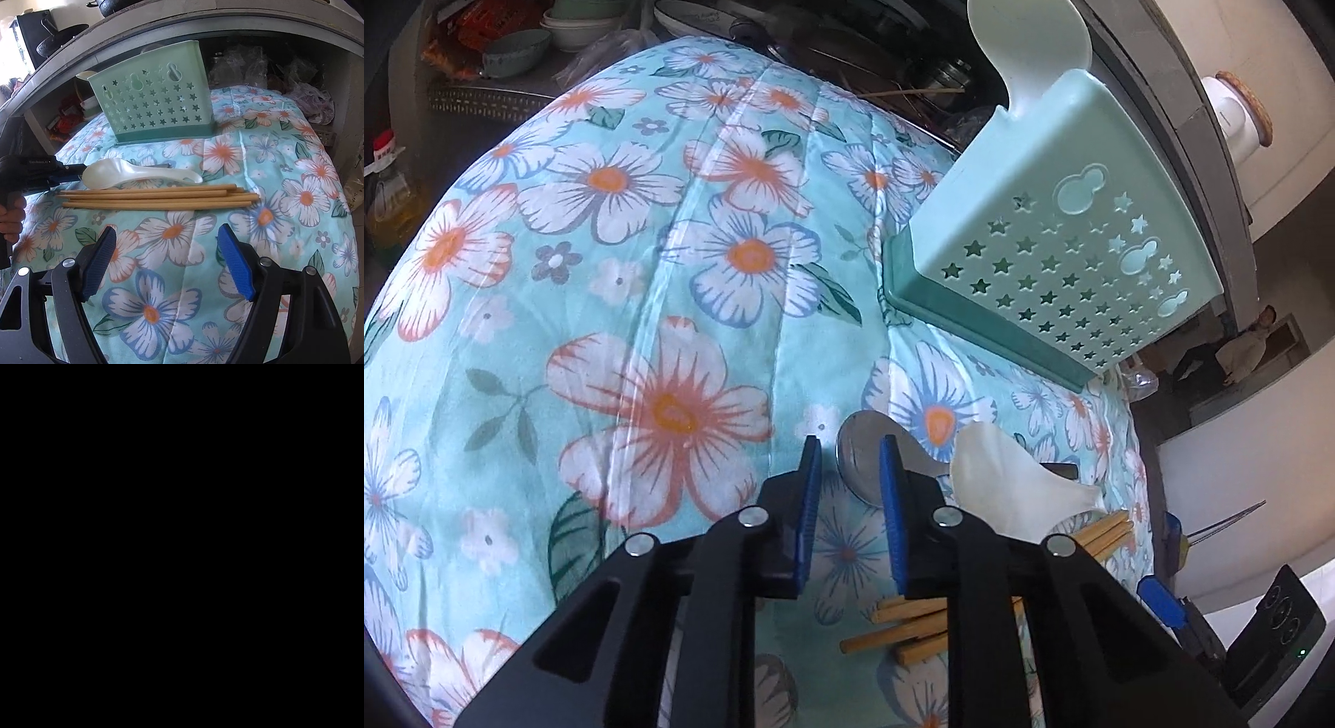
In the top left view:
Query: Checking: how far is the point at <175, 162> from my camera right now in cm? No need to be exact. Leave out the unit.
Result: 21
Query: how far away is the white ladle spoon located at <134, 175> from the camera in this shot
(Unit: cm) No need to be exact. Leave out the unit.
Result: 21
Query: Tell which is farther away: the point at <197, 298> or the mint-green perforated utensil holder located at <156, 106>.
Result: mint-green perforated utensil holder located at <156, 106>
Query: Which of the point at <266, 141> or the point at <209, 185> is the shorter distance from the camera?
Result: point at <209, 185>
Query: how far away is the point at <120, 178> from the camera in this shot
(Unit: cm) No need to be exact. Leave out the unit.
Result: 22
